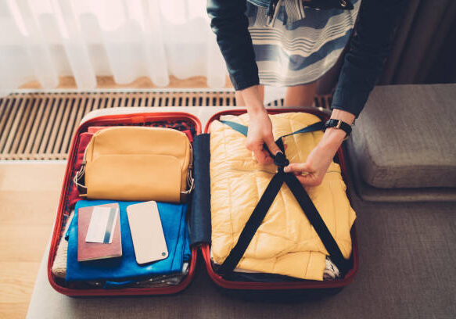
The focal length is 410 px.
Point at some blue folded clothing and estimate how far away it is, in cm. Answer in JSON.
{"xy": [128, 256], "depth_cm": 94.4}
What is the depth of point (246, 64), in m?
1.039
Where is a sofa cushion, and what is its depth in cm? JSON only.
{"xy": [407, 137], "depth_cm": 113.1}
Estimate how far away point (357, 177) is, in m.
1.180
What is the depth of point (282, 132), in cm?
110.3
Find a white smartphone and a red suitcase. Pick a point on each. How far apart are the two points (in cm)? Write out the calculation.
White smartphone: pixel (147, 232), depth ≈ 97.2 cm
Red suitcase: pixel (198, 242), depth ≈ 98.0 cm
Difference in the image plane ≈ 12.1 cm
Depth difference = 98.0 − 97.2 = 0.8 cm
Distance = √(difference in the image plane² + depth difference²) = √(12.1² + 0.8²) = 12.1 cm
